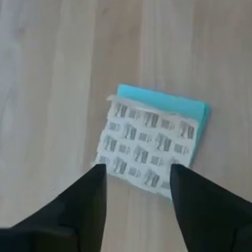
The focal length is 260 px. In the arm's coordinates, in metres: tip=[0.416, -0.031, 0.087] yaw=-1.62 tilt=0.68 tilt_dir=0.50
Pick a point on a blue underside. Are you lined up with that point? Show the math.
Blue underside: pixel (166, 107)
Spot straight below the gripper: (178, 182)
Gap right in the image ≈ -0.003 m
Gap up in the image ≈ 0.055 m
Image right, in the arm's axes = (cos(yaw), sin(yaw)) = (cos(-1.62), sin(-1.62)) = (-0.049, -0.999)
Image up, in the arm's axes = (-sin(yaw), cos(yaw)) = (0.999, -0.049)
Move = gap right * image right + gap up * image up = -0.003 * (-0.049, -0.999) + 0.055 * (0.999, -0.049) = (0.055, 0.000) m
Target = tip + move = (0.416, -0.031) + (0.055, 0.000) = (0.471, -0.031) m
Length of the move = sqrt(0.055^2 + 0.000^2) = 0.055 m
Lined up (within 0.02 m)? 0.055 >= 0.02, so no
